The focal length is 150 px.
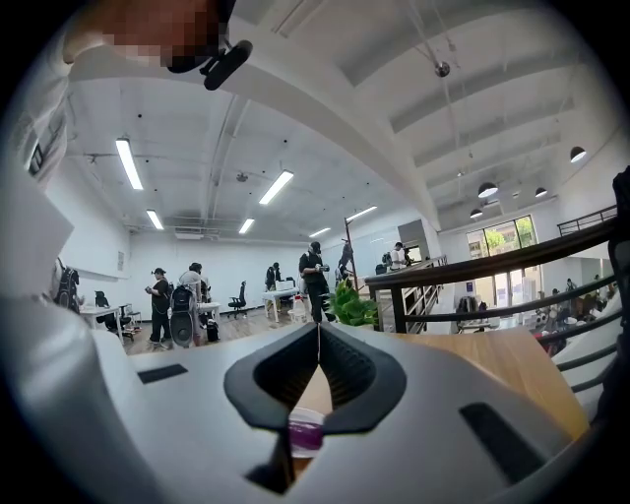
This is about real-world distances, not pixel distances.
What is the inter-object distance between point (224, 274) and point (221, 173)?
11.857 feet

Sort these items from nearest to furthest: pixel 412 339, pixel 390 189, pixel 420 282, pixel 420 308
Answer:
1. pixel 412 339
2. pixel 420 282
3. pixel 420 308
4. pixel 390 189

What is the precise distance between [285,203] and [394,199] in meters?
3.779

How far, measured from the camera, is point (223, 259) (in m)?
4.929

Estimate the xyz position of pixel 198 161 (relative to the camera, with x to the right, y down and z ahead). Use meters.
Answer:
(-2.224, -1.640, 2.072)

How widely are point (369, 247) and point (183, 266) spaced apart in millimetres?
6732

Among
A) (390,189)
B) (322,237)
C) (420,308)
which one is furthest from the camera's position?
(322,237)

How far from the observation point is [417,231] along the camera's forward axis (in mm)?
4332

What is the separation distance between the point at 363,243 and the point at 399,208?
1.853 metres

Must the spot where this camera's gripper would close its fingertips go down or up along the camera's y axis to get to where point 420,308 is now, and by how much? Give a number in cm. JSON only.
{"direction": "down", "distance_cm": 62.9}

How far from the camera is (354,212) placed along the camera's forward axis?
5952mm

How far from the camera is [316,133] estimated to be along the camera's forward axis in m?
2.308

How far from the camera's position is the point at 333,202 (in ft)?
16.658

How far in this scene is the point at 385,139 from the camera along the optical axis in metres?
1.513

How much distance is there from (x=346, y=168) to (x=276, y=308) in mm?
3903

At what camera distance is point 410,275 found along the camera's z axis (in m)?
0.614

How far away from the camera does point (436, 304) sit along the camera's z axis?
2164 millimetres

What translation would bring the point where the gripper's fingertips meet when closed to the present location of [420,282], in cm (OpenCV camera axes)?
(46.1, 8.7, 47.4)

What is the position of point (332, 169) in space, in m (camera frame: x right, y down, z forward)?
(0.334, -1.990, 3.405)

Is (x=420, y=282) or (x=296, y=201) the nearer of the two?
(x=420, y=282)

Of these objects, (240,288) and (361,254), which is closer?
(240,288)

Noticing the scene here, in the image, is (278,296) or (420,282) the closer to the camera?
(420,282)

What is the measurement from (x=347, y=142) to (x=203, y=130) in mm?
2302

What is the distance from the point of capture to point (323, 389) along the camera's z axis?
0.982 ft

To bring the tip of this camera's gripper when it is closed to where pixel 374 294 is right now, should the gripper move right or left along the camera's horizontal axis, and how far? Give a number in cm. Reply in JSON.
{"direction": "right", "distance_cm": 31.4}

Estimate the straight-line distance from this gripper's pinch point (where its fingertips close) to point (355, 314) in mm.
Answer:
454

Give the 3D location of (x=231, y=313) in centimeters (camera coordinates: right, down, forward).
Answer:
(-299.8, 218.1, 450.7)
